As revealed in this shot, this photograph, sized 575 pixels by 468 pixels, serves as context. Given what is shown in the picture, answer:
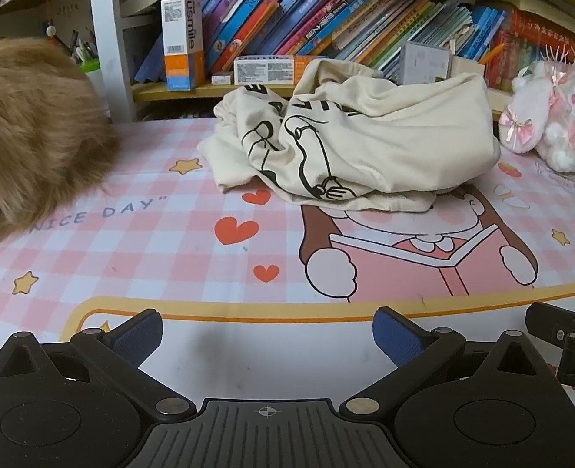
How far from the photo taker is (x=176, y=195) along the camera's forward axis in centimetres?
27.8

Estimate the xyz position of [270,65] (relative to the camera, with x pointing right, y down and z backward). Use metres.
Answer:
(-0.021, -0.244, -0.427)

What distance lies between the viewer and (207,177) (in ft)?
0.991

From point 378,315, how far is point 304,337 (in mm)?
51

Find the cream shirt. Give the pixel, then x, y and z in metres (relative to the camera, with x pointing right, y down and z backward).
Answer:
[359, 141], at (0.059, -0.075, -0.254)

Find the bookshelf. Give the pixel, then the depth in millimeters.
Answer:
(311, 19), 424 millimeters

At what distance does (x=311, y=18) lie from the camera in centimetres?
42.3

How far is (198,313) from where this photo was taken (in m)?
0.178

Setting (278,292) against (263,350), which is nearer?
(263,350)

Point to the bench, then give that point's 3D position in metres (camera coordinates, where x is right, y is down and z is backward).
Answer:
(164,263), at (-0.083, 0.020, -0.208)

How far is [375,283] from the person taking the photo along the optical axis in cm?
20.0

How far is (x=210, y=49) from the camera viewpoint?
0.455m

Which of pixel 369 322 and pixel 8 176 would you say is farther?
pixel 8 176

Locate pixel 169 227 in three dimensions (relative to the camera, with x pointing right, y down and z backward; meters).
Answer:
(-0.092, -0.005, -0.243)

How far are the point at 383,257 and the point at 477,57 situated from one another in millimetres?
465

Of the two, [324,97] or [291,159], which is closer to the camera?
[291,159]

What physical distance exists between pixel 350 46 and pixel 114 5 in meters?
0.373

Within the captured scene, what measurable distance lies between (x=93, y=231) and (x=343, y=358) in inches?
8.50

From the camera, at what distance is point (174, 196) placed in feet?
0.912

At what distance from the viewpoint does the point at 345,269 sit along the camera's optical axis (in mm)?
209
